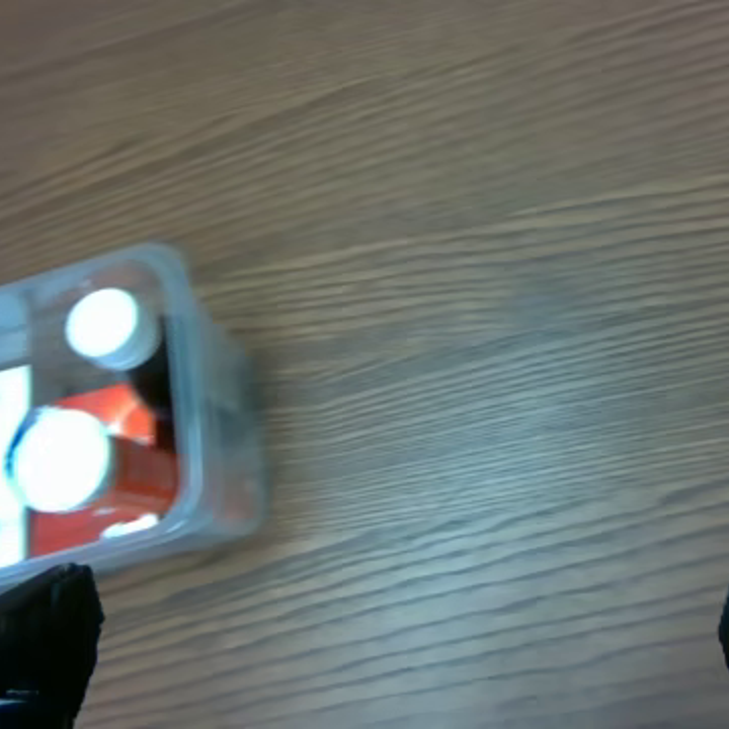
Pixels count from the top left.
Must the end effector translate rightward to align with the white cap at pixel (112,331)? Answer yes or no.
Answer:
no
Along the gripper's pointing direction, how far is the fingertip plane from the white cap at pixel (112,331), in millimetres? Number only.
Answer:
176
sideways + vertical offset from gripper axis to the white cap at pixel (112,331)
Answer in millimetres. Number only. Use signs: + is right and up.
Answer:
-119, -28
